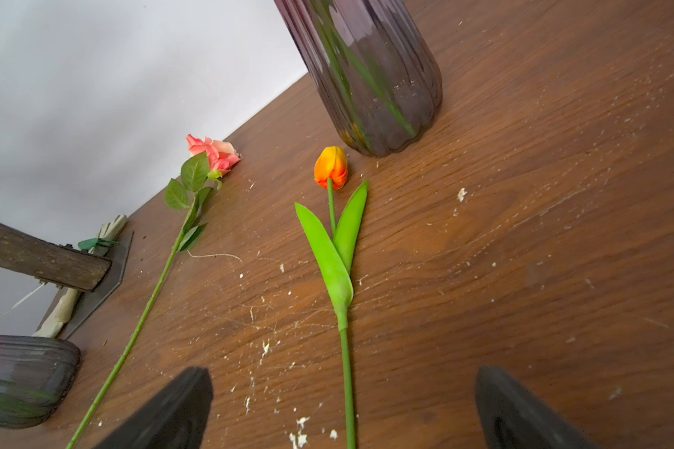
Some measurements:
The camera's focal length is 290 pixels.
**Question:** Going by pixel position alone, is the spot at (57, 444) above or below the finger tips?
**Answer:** Below

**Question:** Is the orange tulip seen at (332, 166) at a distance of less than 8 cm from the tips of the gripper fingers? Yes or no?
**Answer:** No

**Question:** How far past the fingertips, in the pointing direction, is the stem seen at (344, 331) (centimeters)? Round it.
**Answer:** About 9 cm

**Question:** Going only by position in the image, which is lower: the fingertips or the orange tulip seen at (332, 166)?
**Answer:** The fingertips

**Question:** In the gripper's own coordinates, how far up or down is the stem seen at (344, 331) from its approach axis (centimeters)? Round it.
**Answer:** 7 cm down

